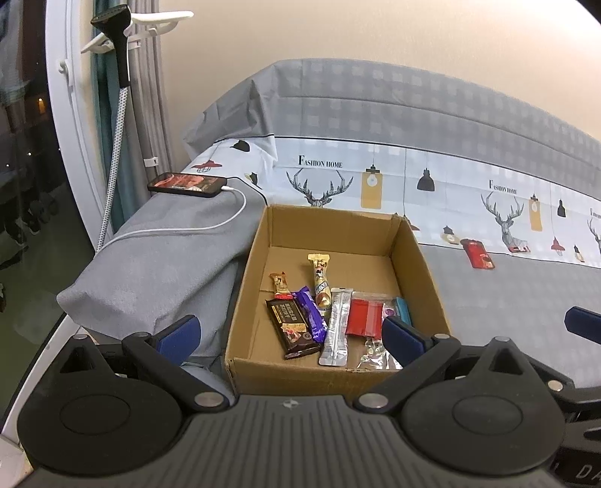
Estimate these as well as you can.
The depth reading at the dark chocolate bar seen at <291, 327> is 42.1 cm.
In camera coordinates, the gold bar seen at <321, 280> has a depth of 48.7 cm.
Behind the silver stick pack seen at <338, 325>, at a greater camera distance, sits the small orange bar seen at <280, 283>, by 6.9 cm.
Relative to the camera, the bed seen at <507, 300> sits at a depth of 50.9 cm.
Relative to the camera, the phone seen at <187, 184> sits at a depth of 51.6 cm.
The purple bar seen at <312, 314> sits 43.7 cm from the camera.
